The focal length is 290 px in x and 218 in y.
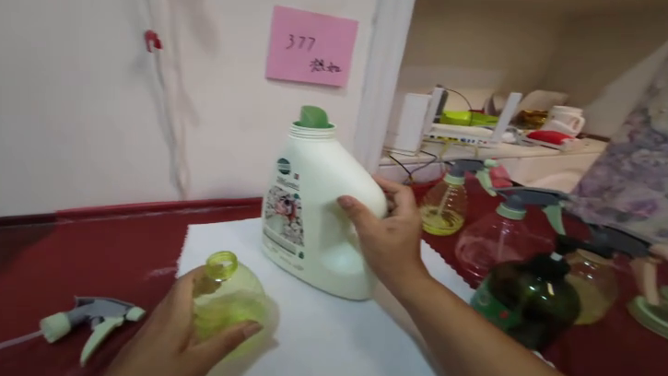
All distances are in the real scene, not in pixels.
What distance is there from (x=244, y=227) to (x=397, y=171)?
1.139ft

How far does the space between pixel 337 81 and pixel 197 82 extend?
0.229 meters

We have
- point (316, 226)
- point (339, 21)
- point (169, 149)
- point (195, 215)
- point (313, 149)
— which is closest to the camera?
point (313, 149)

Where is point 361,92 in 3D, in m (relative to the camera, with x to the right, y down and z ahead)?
(0.050, -0.227, 0.497)

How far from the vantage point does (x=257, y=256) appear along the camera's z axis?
1.466ft

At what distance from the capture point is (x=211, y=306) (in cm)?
33.3

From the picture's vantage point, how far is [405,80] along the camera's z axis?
104.4cm

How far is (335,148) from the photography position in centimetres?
32.7

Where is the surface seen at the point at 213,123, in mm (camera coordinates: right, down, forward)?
(-203, -142, 458)

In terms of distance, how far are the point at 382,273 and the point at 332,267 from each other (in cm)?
9.2

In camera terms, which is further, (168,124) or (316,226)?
(168,124)

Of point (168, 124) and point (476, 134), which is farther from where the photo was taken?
point (476, 134)

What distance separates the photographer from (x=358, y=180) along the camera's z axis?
326 millimetres

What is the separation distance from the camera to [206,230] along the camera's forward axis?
1.636 ft

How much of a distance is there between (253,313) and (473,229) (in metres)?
0.329

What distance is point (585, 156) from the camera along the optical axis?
86.0cm

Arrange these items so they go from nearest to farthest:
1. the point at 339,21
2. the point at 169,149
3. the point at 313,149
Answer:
the point at 313,149 < the point at 339,21 < the point at 169,149

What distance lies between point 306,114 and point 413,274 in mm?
237

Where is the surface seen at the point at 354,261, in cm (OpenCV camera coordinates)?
(2.3, 11.0, 36.4)

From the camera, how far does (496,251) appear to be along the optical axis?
1.507ft

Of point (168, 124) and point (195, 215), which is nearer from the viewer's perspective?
point (168, 124)

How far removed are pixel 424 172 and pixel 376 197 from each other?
15.31 inches

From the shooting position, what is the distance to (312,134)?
0.323 m
